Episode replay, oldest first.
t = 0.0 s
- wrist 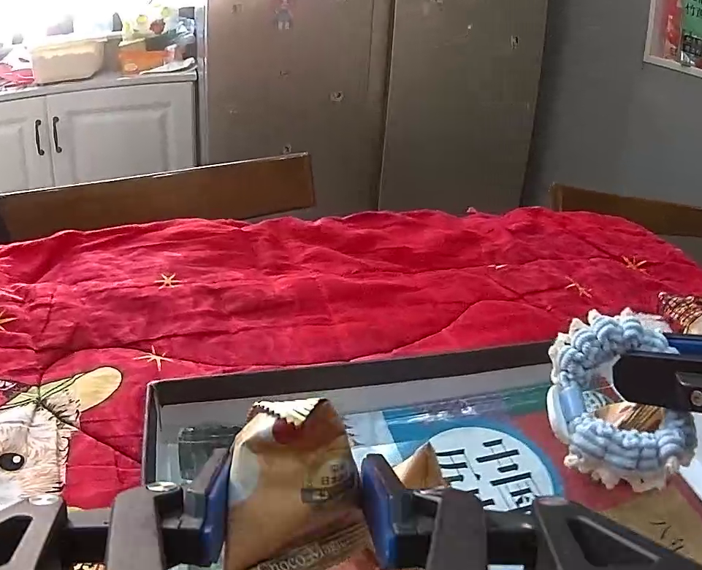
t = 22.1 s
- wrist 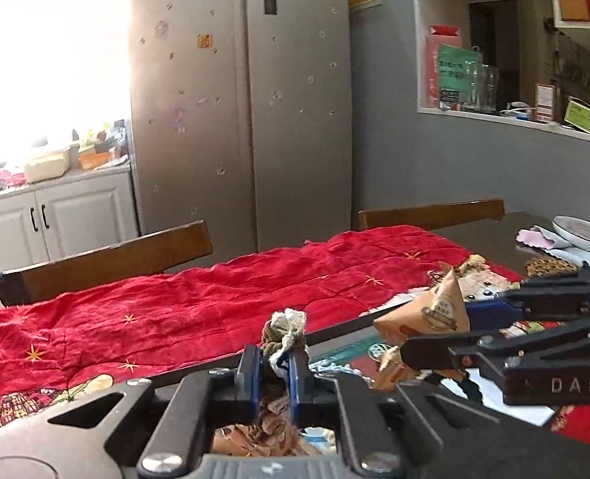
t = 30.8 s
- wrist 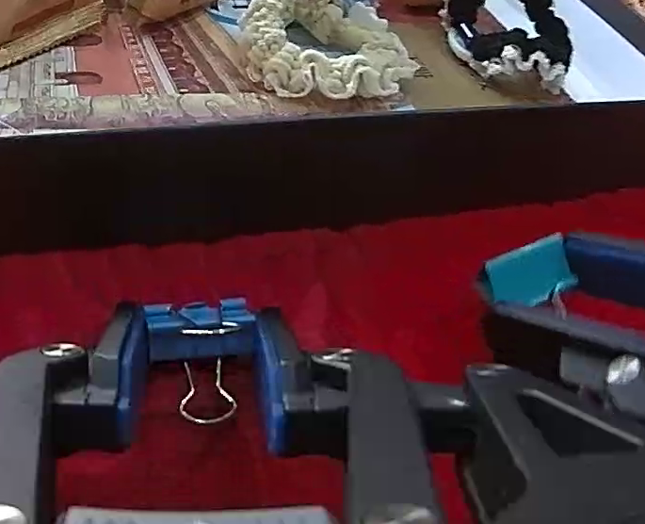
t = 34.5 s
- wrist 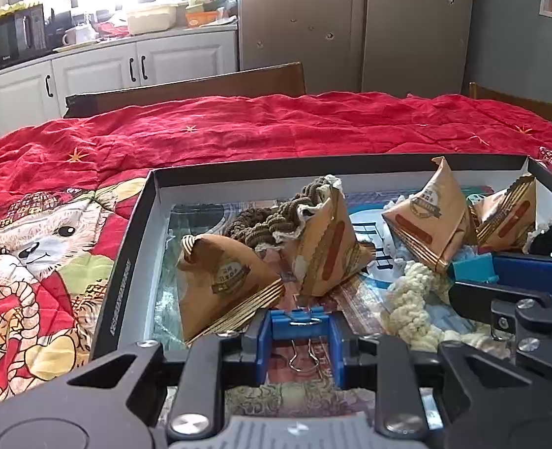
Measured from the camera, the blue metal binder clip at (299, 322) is 13.1 centimeters away.
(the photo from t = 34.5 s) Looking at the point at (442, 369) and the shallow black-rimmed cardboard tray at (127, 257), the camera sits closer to the point at (442, 369).
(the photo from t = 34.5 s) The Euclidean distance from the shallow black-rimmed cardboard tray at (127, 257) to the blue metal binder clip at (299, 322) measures 10.2 centimeters.
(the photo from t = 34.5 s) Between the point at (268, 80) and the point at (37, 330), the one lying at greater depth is the point at (268, 80).
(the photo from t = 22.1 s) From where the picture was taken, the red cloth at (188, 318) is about 44.2 centimeters away.
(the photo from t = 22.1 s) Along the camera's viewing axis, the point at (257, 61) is 132.2 centimeters out.
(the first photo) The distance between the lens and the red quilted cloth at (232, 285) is 39.5 centimeters.
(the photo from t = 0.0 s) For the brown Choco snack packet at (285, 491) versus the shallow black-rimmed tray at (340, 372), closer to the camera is the brown Choco snack packet.
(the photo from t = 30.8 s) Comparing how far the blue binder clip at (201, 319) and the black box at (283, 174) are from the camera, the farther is the black box.
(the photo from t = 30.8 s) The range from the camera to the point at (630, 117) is 23.2 centimeters.
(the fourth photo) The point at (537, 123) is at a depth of 46.0 centimeters.
